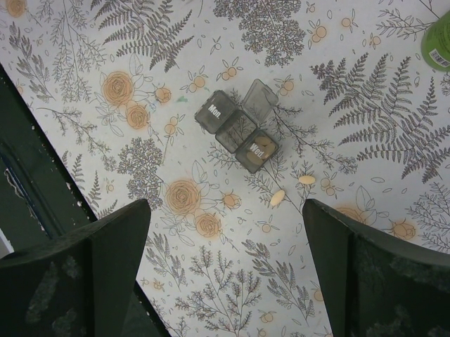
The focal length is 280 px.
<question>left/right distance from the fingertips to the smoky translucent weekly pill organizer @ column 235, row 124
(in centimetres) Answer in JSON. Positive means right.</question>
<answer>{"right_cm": 1.0}</answer>
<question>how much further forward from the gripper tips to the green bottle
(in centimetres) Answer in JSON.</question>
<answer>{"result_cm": 15.1}</answer>
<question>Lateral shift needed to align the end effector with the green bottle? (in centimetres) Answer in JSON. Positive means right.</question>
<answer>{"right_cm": 17.8}</answer>
